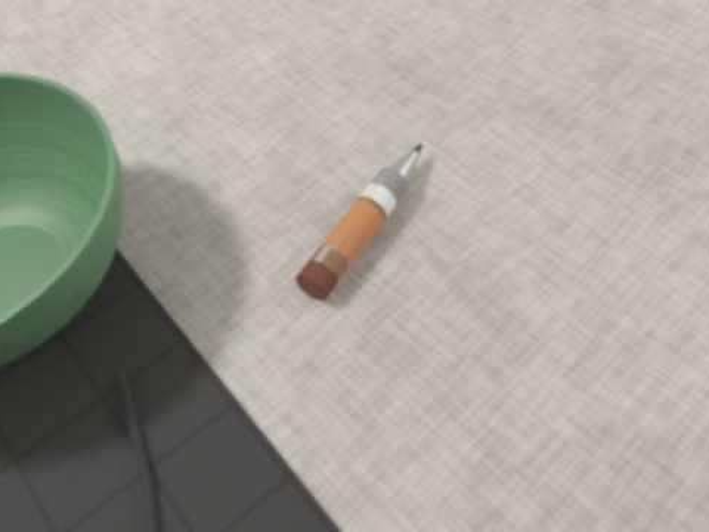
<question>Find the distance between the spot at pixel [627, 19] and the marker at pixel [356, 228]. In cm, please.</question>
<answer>They're about 23.7 cm apart.</answer>
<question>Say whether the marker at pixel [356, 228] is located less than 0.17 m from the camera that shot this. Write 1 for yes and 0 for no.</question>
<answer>0</answer>
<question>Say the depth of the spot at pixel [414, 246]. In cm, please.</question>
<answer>The spot at pixel [414, 246] sits about 33.0 cm away.</answer>
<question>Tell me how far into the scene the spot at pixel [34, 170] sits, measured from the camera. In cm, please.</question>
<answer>Somewhere near 35.1 cm.</answer>
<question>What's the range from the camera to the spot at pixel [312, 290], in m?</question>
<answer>Looks like 0.310 m.</answer>
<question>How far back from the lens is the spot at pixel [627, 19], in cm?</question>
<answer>41.3 cm, roughly.</answer>
